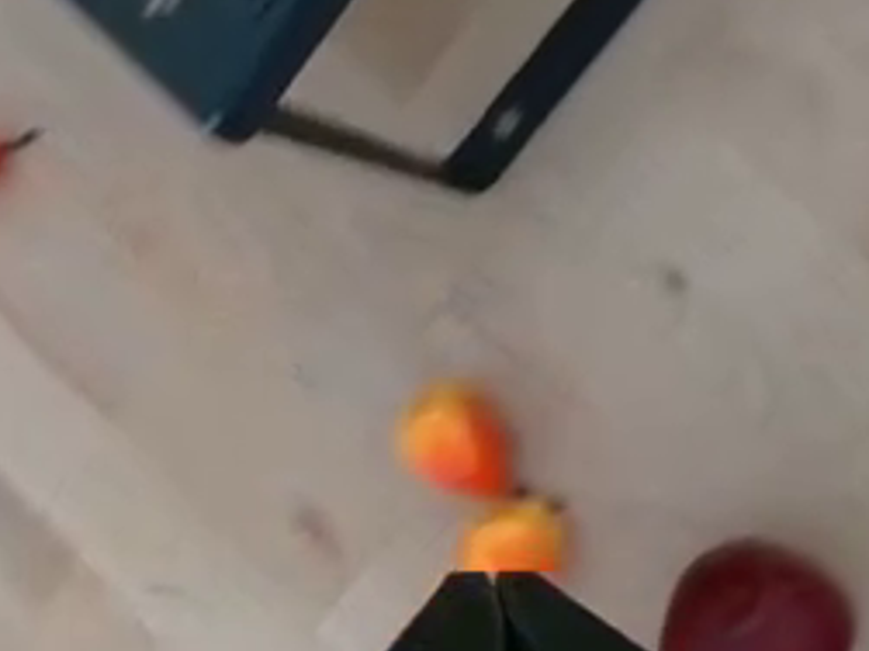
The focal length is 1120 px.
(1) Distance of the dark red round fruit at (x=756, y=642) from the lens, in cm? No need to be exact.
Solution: 26 cm
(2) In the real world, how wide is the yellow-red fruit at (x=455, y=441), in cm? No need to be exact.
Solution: 3 cm
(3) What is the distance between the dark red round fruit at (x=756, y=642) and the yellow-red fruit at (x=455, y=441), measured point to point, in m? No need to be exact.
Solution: 0.09 m
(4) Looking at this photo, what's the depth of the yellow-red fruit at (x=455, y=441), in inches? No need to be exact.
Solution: 12 in
